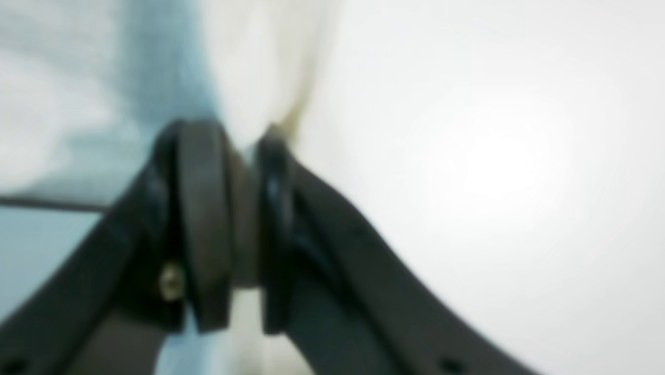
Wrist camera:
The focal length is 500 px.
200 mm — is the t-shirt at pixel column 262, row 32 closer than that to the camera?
Yes
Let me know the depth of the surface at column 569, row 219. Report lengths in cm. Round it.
From where the picture was taken, the surface at column 569, row 219 is about 14 cm away.
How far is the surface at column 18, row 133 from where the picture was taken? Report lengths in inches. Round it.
From the lens, the surface at column 18, row 133 is about 4 in away.
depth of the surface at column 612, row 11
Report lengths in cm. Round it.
Relative to the camera, the surface at column 612, row 11 sits at a depth of 14 cm.
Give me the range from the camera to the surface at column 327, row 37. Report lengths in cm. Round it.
The estimated depth of the surface at column 327, row 37 from the camera is 12 cm.
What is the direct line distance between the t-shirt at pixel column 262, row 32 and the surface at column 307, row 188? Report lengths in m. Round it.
Measured point to point, the t-shirt at pixel column 262, row 32 and the surface at column 307, row 188 are 0.04 m apart.
